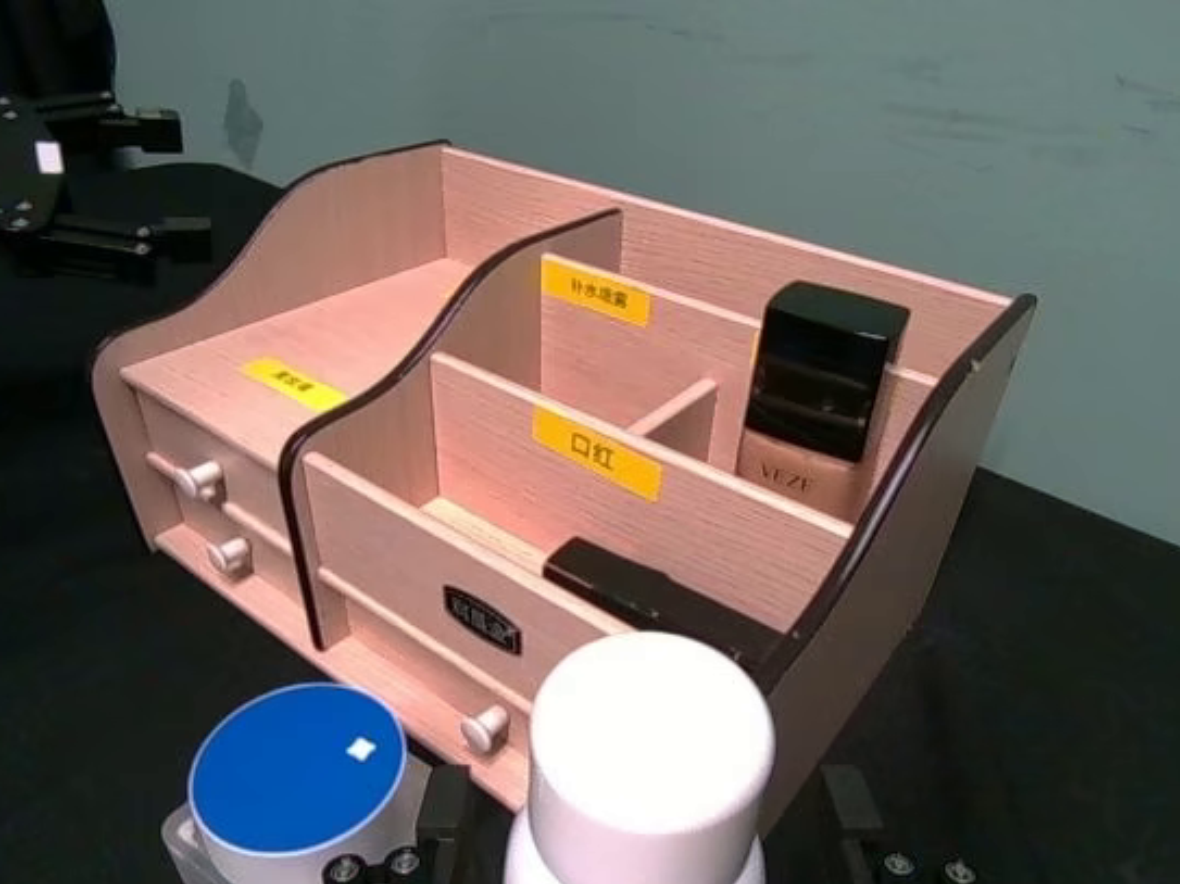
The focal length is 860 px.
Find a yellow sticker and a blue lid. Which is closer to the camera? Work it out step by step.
Yellow sticker: pixel (570, 439), depth ≈ 27.1 cm
Blue lid: pixel (298, 765), depth ≈ 21.7 cm
Comparison: 21.7 < 27.1
Answer: blue lid
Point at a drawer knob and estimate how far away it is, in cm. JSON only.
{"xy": [487, 728], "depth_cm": 26.9}
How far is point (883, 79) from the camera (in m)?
0.417
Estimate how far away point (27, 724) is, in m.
0.290
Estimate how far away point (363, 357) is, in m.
0.341
